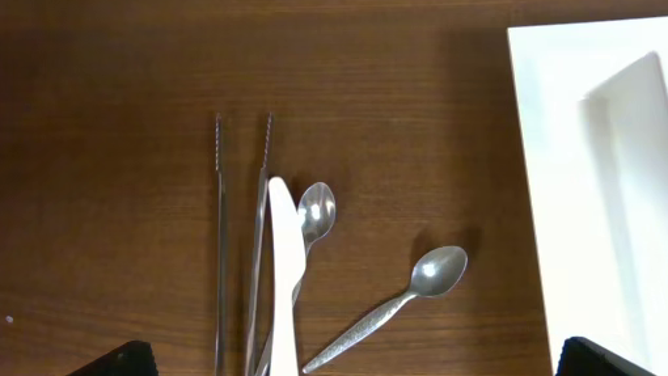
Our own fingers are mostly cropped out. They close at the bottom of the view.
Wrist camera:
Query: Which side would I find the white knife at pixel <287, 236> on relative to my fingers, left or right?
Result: Easy: left.
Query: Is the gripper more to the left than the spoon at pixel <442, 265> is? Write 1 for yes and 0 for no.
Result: 1
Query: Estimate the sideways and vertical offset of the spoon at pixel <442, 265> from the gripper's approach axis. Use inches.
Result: Move the gripper 2.1 in right and 3.2 in down.
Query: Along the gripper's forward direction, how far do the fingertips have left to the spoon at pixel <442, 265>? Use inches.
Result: Close to 6.5 in.
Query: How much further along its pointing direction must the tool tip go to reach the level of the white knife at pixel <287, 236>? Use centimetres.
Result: That'd be 19.2 cm.
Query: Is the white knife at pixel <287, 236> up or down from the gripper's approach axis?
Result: Shift down.
